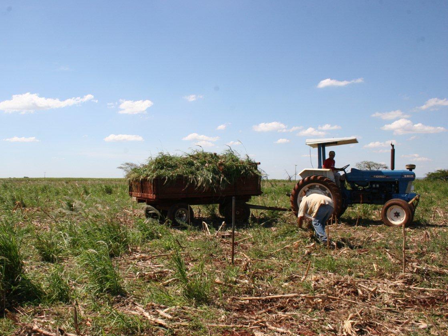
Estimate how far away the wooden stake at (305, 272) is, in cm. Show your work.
Opposite edges: (311, 261), (302, 281)
Real size ≈ 31.0 cm
Apparent size = sqrt((311 - 302)^2 + (281 - 261)^2) = 22 px
Focal length ≈ 370 px
Depth = focal length * real size / apparent size = 370 * 31.0 / 22 = 521.4 cm
